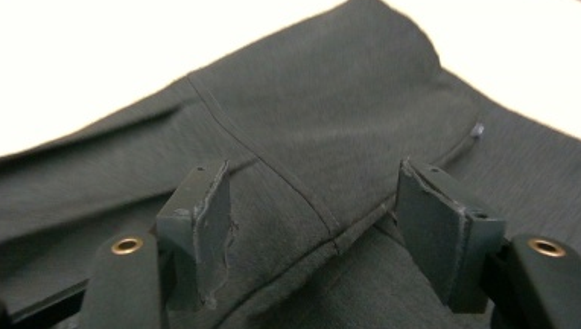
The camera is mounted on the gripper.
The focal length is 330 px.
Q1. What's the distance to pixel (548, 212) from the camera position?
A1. Roughly 164 millimetres.

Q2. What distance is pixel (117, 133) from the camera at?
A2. Roughly 178 millimetres.

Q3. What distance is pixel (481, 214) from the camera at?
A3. It's roughly 69 millimetres from the lens.

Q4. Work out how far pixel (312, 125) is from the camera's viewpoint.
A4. Roughly 176 millimetres from the viewpoint.

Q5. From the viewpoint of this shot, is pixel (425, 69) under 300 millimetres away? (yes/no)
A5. yes

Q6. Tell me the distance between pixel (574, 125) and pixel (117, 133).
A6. Roughly 274 millimetres in a straight line.

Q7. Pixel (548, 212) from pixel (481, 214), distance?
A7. About 130 millimetres.

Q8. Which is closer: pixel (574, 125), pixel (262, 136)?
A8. Closer: pixel (262, 136)

